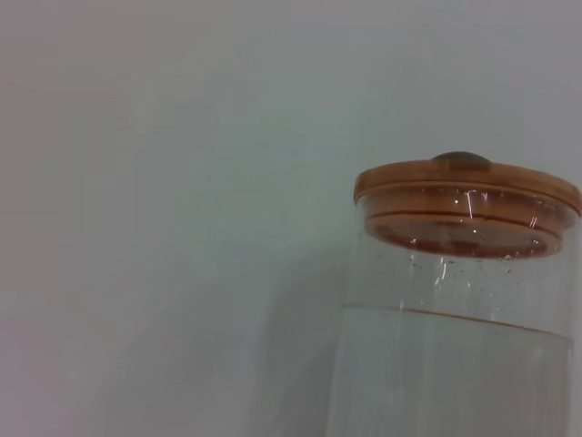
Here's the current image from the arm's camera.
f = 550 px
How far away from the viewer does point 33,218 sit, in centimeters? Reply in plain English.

It's 44.9 cm away.

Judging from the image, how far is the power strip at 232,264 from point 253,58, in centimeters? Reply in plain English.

The camera can't see the power strip from here.

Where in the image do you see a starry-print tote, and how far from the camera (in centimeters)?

No starry-print tote in view, so I can't say.

